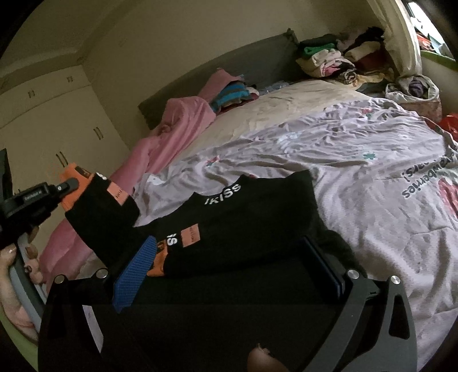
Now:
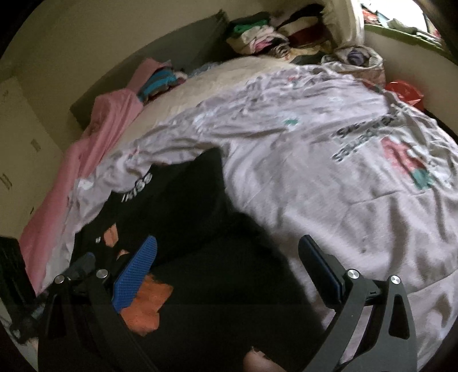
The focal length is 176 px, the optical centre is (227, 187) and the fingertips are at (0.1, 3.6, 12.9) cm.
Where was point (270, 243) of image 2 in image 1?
[354, 260]
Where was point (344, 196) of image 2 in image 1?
[409, 227]
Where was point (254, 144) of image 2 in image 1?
[339, 172]
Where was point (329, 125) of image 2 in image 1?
[400, 163]
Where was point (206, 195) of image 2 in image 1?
[300, 212]
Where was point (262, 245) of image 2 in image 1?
[348, 261]
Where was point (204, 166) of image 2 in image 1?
[295, 185]
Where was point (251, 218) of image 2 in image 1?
[338, 237]
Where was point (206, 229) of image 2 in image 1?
[295, 241]
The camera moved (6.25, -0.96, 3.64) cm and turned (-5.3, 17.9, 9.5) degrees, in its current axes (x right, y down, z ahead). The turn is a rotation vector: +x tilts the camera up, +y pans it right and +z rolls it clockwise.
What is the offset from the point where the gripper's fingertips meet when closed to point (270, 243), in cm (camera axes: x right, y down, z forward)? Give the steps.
Same point in image 1: (354, 260)
Lens distortion: too large to triangulate
Estimated depth ≈ 16.9 cm
Right of the camera ≈ 4.4 cm
Down from the camera ≈ 5.7 cm
From the fingertips = (right, down, depth) - fingertips = (4.4, 5.7, 16.9) - (0.1, 3.6, 12.9) = (4.3, 2.1, 4.0) cm
If I closed now, would that point be between the fingertips? no
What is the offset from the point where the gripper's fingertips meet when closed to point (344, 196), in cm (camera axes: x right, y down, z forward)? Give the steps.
Same point in image 1: (409, 227)
Lens distortion: too large to triangulate
Estimated depth ≈ 17.2 cm
Right of the camera ≈ 13.6 cm
Down from the camera ≈ 1.0 cm
From the fingertips = (right, down, depth) - fingertips = (13.6, 1.0, 17.2) - (0.1, 3.6, 12.9) = (13.5, -2.6, 4.3) cm
If I closed now, would that point be between the fingertips? no
